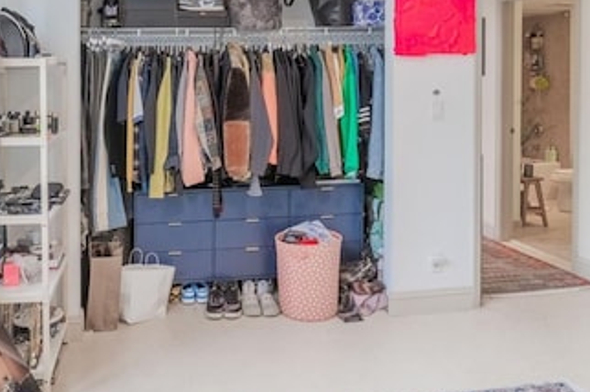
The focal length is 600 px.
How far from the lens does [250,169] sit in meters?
3.50

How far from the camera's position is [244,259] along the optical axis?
3872 millimetres

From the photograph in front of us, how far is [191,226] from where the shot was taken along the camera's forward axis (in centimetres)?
374

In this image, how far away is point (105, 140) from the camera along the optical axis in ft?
10.8

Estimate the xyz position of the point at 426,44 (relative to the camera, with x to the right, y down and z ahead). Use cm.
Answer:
(73, -87, 347)

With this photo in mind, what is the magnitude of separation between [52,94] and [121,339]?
133cm

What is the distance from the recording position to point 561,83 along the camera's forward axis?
730cm

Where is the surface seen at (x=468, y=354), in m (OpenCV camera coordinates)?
(0.82, 0.76, 3.16)

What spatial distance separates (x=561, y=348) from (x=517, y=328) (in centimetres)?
28

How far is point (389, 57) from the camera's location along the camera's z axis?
11.5ft

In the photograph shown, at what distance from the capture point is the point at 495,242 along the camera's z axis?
212 inches

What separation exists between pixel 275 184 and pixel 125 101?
43.5 inches

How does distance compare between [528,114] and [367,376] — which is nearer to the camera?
[367,376]

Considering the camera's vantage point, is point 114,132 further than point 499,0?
No

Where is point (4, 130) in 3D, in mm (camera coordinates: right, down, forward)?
(-1231, -273, 2427)

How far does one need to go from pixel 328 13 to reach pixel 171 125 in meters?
1.22

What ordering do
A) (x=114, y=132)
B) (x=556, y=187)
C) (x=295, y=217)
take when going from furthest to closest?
(x=556, y=187), (x=295, y=217), (x=114, y=132)

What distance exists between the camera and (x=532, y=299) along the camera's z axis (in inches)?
157

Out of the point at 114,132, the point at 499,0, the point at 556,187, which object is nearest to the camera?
the point at 114,132

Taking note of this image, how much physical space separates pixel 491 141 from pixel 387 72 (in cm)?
218

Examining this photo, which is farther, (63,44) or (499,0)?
(499,0)

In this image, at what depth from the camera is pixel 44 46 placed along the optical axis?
9.68 feet

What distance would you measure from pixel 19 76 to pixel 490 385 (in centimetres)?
262
